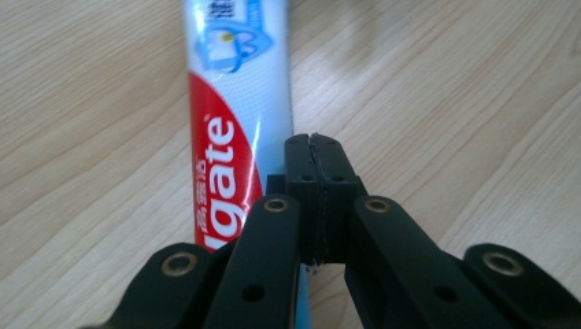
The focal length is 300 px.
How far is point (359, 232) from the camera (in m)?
0.071
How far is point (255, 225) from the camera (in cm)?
6.9
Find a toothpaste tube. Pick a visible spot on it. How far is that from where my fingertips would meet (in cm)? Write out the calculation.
Where the fingertips would meet: at (317, 181), depth ~ 11.2 cm
Toothpaste tube: at (235, 28), depth ~ 11.8 cm
Forward = object depth - fingertip depth = 11.8 - 11.2 = 0.6 cm
Right of the fingertips ~ -3.2 cm
Down from the fingertips ~ -6.1 cm
Total distance = sqrt(forward**2 + right**2 + down**2) = sqrt(0.6**2 + (-3.2)**2 + (-6.1)**2) = 6.9 cm
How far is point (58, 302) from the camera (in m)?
0.117
